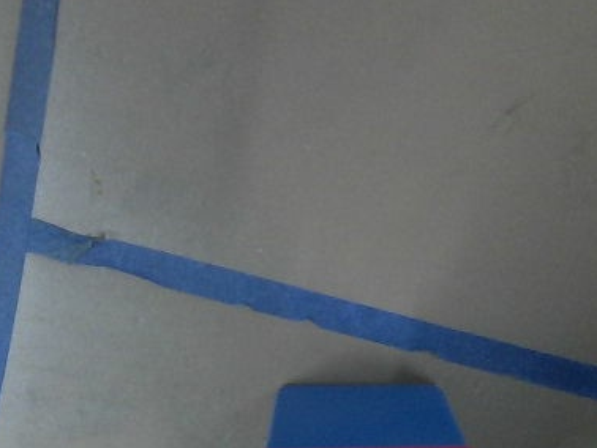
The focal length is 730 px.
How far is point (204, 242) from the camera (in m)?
0.205
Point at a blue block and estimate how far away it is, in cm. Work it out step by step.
Pixel: (318, 417)
Edges: (273, 418), (450, 414)
Span in pixels = sqrt((450 - 273)^2 + (418 - 414)^2) = 177 px
Real span ≈ 4.7 cm
Depth = focal length * real span / span in pixels = 730 * 4.7 / 177 = 19.4 cm
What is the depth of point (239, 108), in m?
0.194
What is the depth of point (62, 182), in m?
0.201
